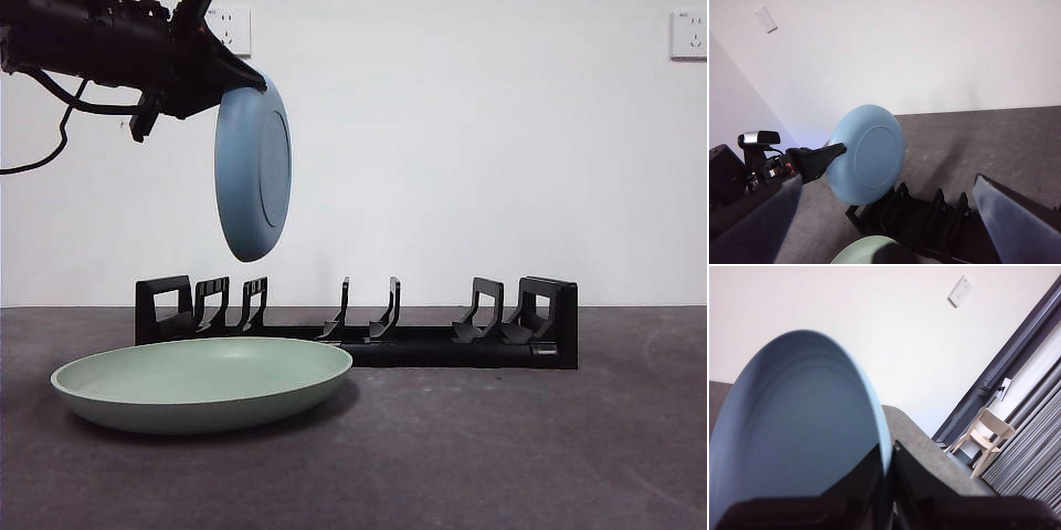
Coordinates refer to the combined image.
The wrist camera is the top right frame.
How far away is the green plate at (869,252) from the hand's fingertips? Reply in plain English.
=> approx 42.4 cm
How far does the blue plate at (869,154) sit to either side of the jaws? Reply in plain English.
=> Should be 3.2 cm left.
how far till the fingertips are even with the blue plate at (869,154)
Reply in plain English.
=> Estimated 24.5 cm.
How big is the sideways gap from the hand to the rack at (929,220), and which way? Reply in plain English.
=> That's 1.3 cm right.
